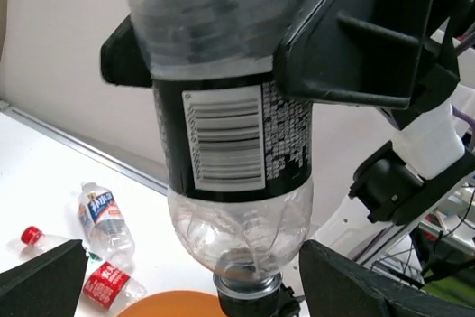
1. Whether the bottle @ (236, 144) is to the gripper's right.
Yes.
